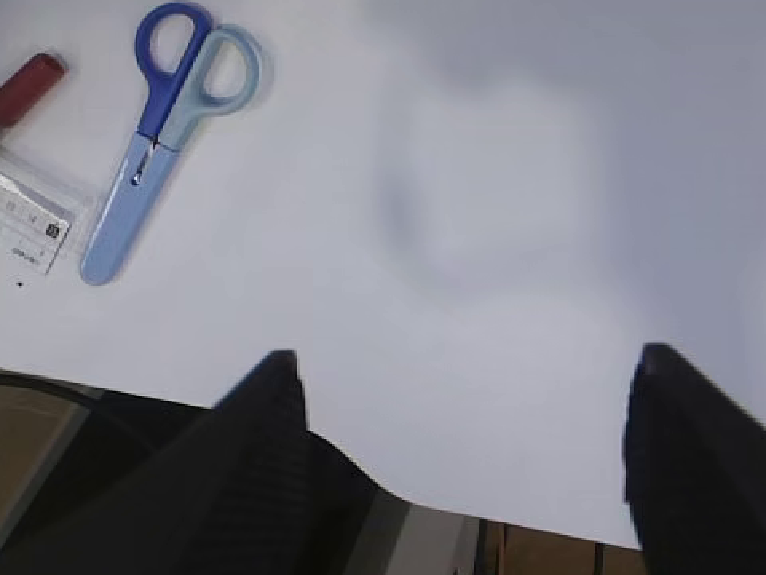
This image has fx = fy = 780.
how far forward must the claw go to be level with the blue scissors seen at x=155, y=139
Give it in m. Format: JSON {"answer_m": 0.20}
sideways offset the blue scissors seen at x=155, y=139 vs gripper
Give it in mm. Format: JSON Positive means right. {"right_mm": -119}
